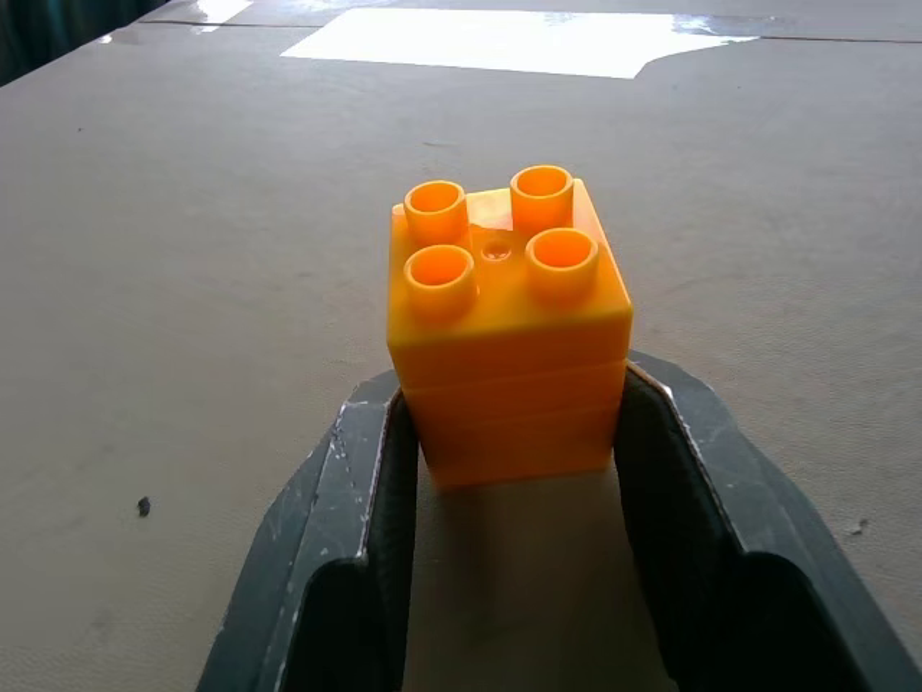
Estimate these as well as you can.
To fit around the yellow cube, the fingers should spread 33 mm.
At its longest, the yellow cube measures roughly 50 mm.
